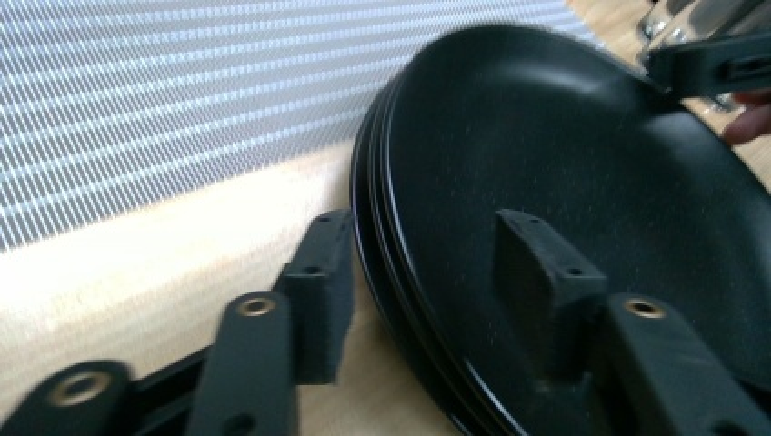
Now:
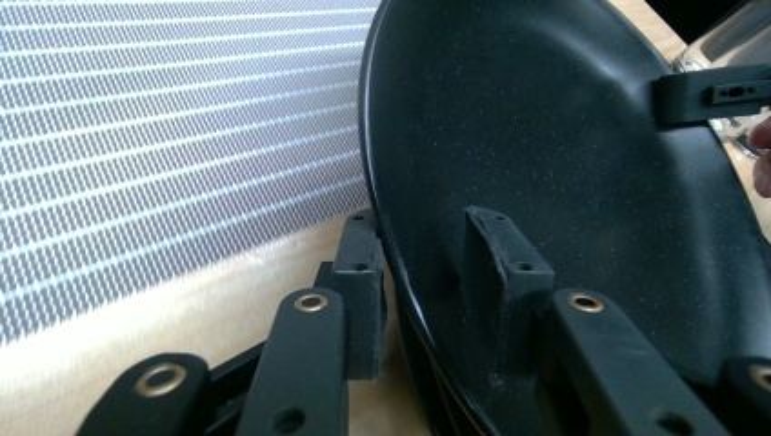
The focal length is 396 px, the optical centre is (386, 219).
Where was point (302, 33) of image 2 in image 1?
out of view
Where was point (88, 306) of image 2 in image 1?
[54, 229]
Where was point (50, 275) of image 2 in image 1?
[16, 202]
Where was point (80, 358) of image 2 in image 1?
[48, 275]
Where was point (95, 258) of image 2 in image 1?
[60, 188]
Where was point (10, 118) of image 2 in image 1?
out of view
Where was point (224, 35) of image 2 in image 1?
out of view
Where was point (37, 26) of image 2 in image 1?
out of view
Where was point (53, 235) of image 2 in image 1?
[18, 167]
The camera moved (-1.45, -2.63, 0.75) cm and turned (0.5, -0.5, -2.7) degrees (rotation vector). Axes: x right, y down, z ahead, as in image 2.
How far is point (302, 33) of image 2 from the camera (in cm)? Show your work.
Same point in image 1: out of view, so can't triangulate
Estimated depth ≈ 20.2 cm
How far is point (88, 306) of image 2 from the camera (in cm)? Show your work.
Same point in image 1: (54, 229)
Lens distortion: small
Corrected for the turn = (54, 229) rotated by (-0.5, 0.5, 2.7) degrees = (60, 217)
Disparity in y = 217 - 306 = -89 px
Pixels from centre = 217 - 219 = -2 px
Depth = (focal length × move down - pixels from centre × move ahead) / disparity = (396 × (-2.63) - (-2) × 0.75) / (-89) = (-1041.48 - (-1.5)) / (-89) = -1039.98 / (-89) = 11.7 cm
